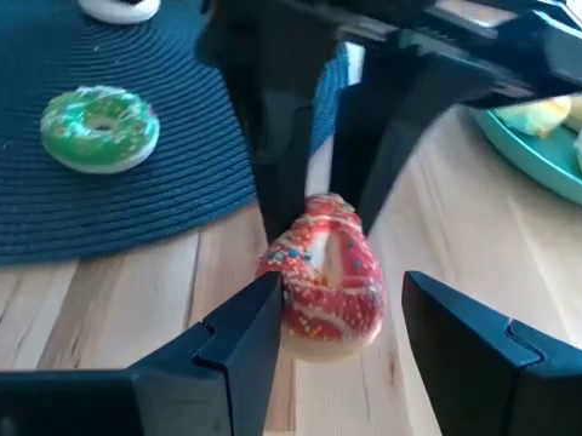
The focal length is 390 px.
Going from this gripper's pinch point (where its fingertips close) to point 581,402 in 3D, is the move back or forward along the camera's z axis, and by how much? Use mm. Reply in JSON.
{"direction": "back", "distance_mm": 64}

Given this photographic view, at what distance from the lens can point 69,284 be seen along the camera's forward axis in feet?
0.515

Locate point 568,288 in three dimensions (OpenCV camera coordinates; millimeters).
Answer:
(149, 38, 203)

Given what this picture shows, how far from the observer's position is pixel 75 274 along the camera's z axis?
16.0cm

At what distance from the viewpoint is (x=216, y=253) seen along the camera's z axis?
0.584 ft

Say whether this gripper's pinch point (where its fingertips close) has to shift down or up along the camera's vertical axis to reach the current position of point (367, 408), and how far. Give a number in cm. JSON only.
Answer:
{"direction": "down", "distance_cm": 5.3}

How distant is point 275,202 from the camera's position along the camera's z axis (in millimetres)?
121

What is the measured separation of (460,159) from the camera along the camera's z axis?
0.258 m

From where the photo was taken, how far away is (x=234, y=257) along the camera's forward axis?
17.8 centimetres

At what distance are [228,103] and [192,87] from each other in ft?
0.079

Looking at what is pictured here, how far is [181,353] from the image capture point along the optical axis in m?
0.063

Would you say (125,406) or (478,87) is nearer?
(125,406)

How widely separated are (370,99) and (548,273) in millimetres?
154

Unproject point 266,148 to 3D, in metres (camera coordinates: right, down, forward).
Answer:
(-0.007, -0.020, 0.115)

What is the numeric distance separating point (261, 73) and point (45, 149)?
0.467 ft

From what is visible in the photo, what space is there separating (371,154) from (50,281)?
131 mm

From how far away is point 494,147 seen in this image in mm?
275

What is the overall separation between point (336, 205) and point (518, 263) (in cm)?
14.1

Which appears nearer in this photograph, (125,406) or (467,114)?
(125,406)

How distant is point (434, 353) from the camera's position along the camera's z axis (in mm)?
84

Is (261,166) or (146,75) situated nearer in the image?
(261,166)

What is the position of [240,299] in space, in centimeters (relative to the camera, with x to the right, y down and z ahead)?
(-1.1, 1.8, 8.7)

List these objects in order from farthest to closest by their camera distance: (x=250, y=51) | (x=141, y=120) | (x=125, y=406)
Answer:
(x=141, y=120) > (x=250, y=51) > (x=125, y=406)

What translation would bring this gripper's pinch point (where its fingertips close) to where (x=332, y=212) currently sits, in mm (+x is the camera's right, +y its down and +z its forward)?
(-3, -21, 13)

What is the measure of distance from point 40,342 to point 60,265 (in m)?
0.031

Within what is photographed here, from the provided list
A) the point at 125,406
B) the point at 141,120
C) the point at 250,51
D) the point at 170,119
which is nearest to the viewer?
the point at 125,406

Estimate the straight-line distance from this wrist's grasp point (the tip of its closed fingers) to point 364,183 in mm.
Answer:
37
